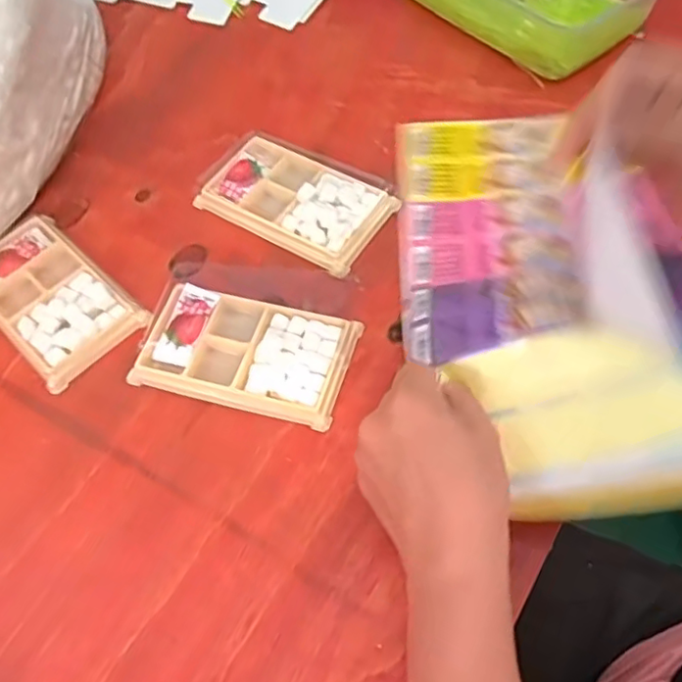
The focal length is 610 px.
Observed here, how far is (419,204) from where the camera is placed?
1.500ft

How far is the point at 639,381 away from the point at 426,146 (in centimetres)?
26.8

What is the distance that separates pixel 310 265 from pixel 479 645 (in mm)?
277

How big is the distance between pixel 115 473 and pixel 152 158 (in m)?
0.268

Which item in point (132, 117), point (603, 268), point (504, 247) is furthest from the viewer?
point (132, 117)

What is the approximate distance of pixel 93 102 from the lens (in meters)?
0.542

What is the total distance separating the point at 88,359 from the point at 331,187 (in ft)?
0.683

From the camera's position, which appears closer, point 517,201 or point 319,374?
point 319,374

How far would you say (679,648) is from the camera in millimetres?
318

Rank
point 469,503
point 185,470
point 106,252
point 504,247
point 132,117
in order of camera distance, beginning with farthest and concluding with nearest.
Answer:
point 132,117 → point 106,252 → point 504,247 → point 185,470 → point 469,503

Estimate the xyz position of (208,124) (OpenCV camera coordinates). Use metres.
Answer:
(-0.110, -0.179, 0.529)

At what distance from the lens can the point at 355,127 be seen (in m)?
0.508

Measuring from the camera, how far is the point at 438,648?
0.800 feet

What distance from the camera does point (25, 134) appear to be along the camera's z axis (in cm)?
45.6

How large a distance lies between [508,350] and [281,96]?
326mm

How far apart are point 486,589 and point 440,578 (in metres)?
0.020

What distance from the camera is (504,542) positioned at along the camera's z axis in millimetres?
259

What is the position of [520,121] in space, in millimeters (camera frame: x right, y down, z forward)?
(143, -172, 488)

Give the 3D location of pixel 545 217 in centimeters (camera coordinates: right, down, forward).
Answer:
(14.4, -8.6, 42.7)

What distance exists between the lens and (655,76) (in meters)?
0.309

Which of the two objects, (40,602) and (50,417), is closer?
(40,602)

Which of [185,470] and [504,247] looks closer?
[185,470]

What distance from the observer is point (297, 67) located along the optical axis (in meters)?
0.555
